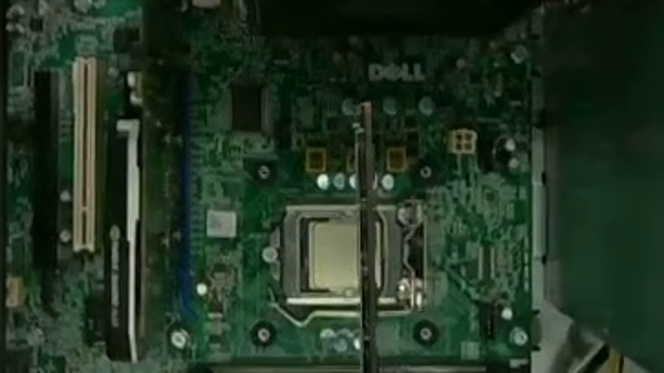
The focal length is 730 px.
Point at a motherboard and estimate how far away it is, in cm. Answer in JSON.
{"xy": [182, 194], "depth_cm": 32.2}
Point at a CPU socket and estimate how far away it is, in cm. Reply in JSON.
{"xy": [317, 271], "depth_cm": 33.1}
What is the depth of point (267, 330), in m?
0.336
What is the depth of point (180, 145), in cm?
31.8
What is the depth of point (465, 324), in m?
0.338
